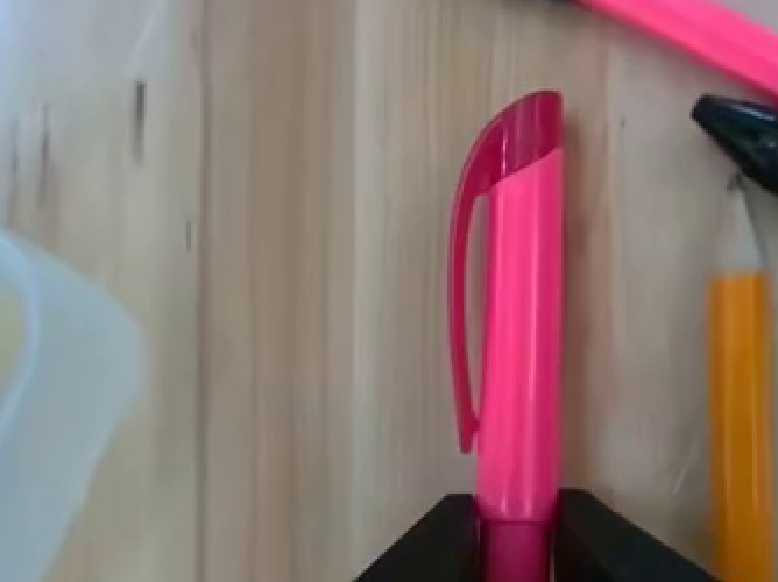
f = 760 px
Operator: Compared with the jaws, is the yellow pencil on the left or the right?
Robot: right
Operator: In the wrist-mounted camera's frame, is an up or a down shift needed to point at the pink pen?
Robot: up
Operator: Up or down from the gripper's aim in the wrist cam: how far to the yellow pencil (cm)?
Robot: 1.8 up
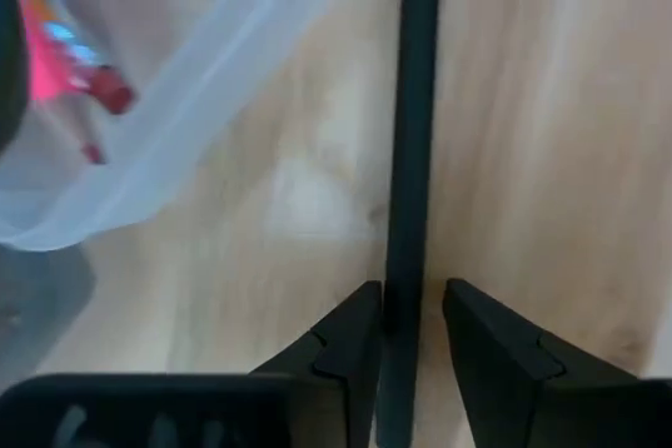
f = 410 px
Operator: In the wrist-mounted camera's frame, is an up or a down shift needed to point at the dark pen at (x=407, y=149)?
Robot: up
